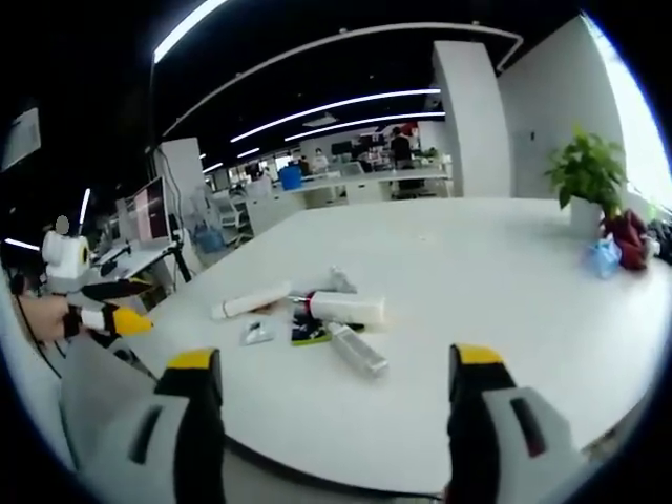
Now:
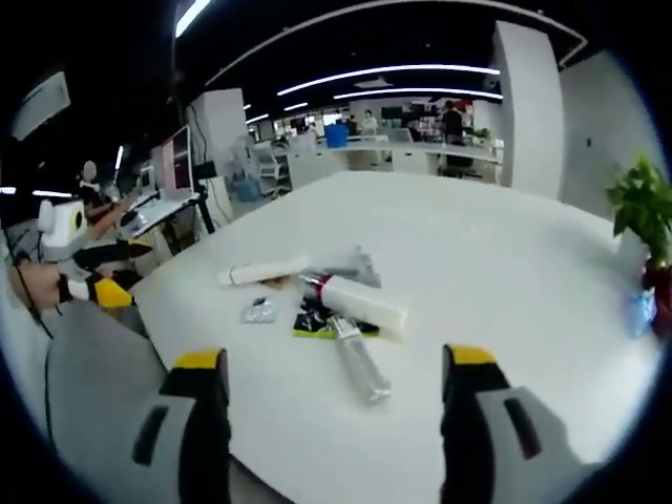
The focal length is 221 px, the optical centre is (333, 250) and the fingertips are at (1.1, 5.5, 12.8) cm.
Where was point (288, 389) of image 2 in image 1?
[297, 387]
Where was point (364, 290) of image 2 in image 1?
[345, 297]
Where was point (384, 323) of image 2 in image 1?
[368, 320]
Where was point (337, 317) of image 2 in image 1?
[327, 322]
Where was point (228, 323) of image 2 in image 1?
[230, 348]
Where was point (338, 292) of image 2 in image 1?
[324, 302]
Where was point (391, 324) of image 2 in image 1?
[373, 319]
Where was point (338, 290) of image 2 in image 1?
[324, 301]
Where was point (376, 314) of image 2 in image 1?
[359, 314]
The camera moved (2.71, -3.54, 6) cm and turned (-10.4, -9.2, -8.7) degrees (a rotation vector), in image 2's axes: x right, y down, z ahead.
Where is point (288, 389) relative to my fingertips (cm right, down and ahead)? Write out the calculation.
Match in image 1: (297, 387)
Lens distortion: significant, but it mostly cancels in the depth
Without the rotation = (297, 387) rotated by (10.4, 9.2, 8.7) degrees = (319, 331)
Shift in y = 331 - 389 = -58 px
Pixels from centre = 331 - 250 = 81 px
Depth = (focal length * move down - pixels from centre * move ahead) / shift = (221 * (-3.54) - 81 * 6) / (-58) = (-782.34 - 486) / (-58) = -1268.34 / (-58) = 21.9 cm
Right of the camera ≈ -5.4 cm
Down from the camera ≈ 16.3 cm
Offset = (right, down, depth) - fingertips = (-5.4, 16.3, 21.9) - (1.1, 5.5, 12.8) = (-6.5, 10.8, 9.1) cm
Would closing now pinch that exact spot? no
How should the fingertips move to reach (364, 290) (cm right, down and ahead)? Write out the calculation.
Match in image 1: (345, 297)
Lens distortion: small
Without the rotation = (345, 297) rotated by (10.4, 9.2, 8.7) degrees = (376, 261)
Shift in y = 261 - 290 = -29 px
Pixels from centre = 261 - 250 = 11 px
Depth = (focal length * move down - pixels from centre * move ahead) / shift = (221 * (-3.54) - 11 * 6) / (-29) = (-782.34 - 66) / (-29) = -848.34 / (-29) = 29.3 cm
Right of the camera = (x - centre x) * depth / focal length = (364 - 333) * 29.3 / 221 = 4.1 cm
Down from the camera = (y - centre y) * depth / focal length = (290 - 250) * 29.3 / 221 = 5.3 cm
Offset = (right, down, depth) - fingertips = (4.1, 5.3, 29.3) - (1.1, 5.5, 12.8) = (3.0, -0.2, 16.5) cm
Would closing now pinch that exact spot? no
